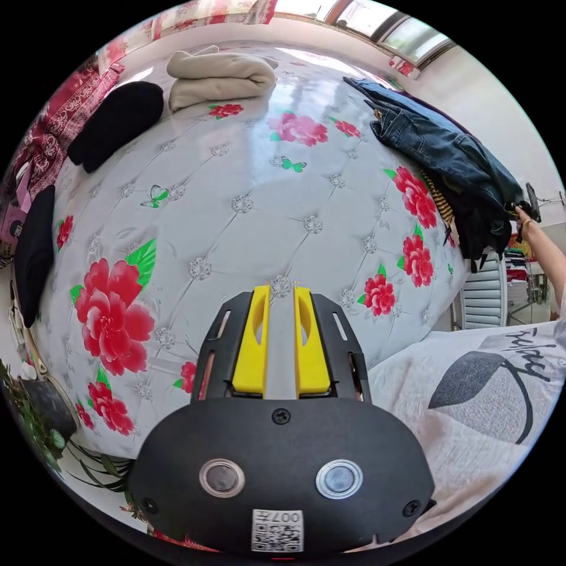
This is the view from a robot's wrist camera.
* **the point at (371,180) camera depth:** 29.7 cm
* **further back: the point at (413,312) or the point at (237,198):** The point at (413,312)
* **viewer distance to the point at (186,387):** 20.0 cm
